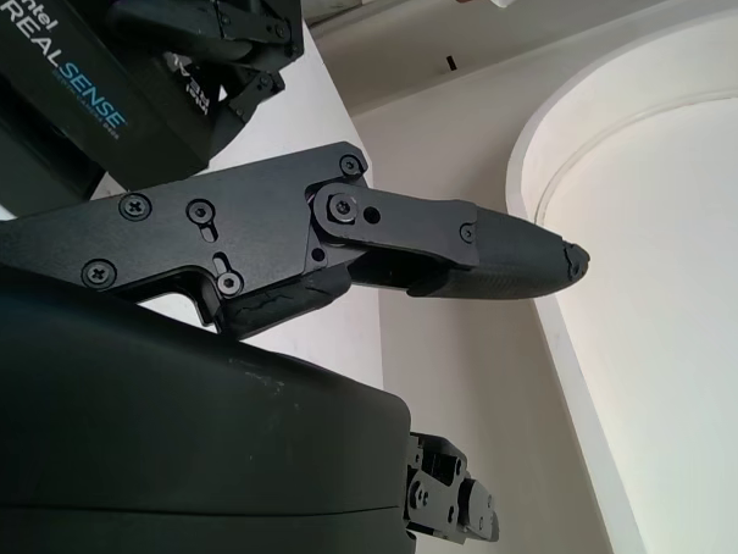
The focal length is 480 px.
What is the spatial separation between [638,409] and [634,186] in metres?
0.368

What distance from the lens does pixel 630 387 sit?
649mm

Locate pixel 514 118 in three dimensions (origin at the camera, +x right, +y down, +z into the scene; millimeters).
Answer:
(290, -316, 956)

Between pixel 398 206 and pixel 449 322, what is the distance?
28.94 inches

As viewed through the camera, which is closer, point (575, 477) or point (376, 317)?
point (575, 477)

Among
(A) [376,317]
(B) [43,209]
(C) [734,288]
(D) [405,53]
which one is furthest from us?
(D) [405,53]

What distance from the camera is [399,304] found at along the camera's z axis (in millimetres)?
875

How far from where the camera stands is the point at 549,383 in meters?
0.689

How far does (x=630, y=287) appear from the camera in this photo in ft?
2.335

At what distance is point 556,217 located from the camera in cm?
82.1

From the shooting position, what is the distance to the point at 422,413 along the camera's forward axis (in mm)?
751

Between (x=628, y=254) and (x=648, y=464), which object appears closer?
(x=648, y=464)

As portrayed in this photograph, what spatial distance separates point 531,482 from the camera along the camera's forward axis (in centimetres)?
64.2

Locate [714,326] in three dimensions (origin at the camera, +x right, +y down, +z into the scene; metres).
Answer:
(0.468, 0.067, 0.640)

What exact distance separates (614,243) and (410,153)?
0.479 metres

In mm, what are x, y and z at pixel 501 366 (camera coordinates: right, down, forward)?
(204, 138, 734)

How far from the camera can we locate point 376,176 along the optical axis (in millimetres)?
1079

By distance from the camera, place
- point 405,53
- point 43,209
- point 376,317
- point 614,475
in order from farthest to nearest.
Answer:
point 405,53, point 376,317, point 614,475, point 43,209

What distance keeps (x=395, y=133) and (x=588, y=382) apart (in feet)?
2.277

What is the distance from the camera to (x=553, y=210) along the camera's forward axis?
2.730 feet

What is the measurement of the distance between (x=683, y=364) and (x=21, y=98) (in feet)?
2.428

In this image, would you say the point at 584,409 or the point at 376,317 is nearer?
the point at 584,409

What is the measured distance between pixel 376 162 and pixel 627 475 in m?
0.780
